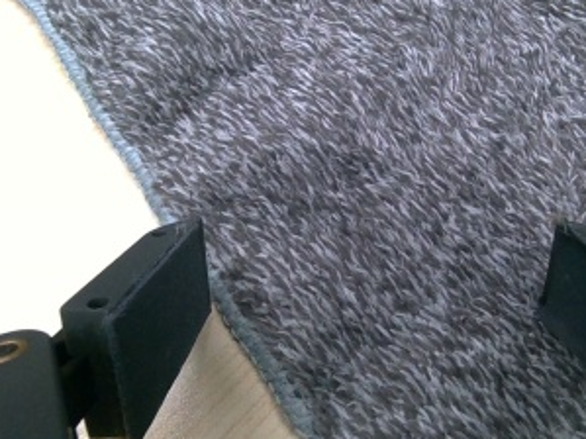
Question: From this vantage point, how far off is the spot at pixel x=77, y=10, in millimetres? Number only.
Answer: 156

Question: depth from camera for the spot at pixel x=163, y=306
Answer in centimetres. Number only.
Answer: 7.5

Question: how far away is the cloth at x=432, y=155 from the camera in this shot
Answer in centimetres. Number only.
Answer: 11.7

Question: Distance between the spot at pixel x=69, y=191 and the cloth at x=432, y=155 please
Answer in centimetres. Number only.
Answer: 10.2

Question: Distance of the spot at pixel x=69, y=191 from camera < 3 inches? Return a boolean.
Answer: false

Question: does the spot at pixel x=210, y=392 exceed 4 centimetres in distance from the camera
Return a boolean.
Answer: true

